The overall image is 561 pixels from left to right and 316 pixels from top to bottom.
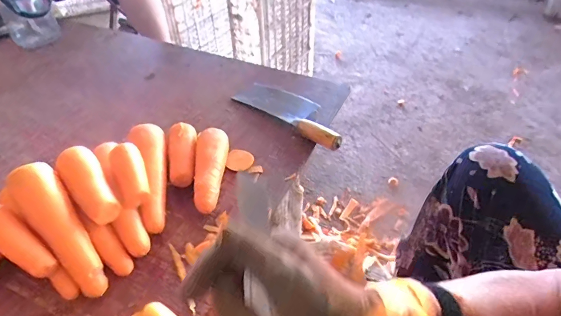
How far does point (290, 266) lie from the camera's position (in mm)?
251

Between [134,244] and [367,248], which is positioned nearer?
[134,244]

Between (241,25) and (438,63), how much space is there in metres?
0.771

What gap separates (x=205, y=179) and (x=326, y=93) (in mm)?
341

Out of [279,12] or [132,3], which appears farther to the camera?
[132,3]

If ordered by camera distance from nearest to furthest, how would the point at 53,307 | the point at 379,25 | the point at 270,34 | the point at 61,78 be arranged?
the point at 53,307, the point at 61,78, the point at 270,34, the point at 379,25

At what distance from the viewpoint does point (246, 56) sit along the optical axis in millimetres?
1369

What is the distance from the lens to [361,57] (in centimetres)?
154.1

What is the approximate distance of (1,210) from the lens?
0.471 m

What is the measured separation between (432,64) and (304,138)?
3.308ft

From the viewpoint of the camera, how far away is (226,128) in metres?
0.703

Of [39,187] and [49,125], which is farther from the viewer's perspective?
[49,125]

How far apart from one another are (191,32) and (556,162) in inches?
44.48

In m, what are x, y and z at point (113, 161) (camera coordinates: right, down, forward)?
(-0.244, 0.005, 0.540)

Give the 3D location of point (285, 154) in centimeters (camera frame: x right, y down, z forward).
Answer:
(0.8, -0.7, 64.8)

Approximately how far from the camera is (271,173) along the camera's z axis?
2.042ft

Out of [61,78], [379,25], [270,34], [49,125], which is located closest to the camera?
[49,125]

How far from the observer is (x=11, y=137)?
0.693m

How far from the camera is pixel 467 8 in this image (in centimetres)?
155.4

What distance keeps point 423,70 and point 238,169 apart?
3.570 ft

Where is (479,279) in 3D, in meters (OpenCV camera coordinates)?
(0.180, 0.110, 0.335)

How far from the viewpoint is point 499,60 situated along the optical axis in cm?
155.2

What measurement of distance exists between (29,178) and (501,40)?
1.740m
